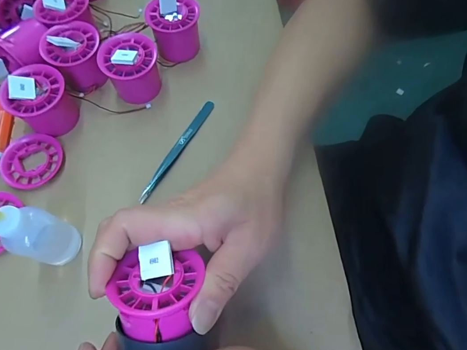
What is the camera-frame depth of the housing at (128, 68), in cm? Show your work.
Edges: (130, 32), (130, 104)
Physical span across the view ≈ 7.3 cm
Apparent span = 104 - 32 = 72 px
Focal length ≈ 330 px
Distance = focal length · physical span / apparent span = 330 · 7.3 / 72 = 33.5 cm
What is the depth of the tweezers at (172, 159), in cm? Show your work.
Edges: (212, 102), (139, 202)
Physical span across the view ≈ 12.2 cm
Apparent span = √((212 - 139)² + (202 - 102)²) = 124 px
Distance = focal length · physical span / apparent span = 330 · 12.2 / 124 = 32.5 cm
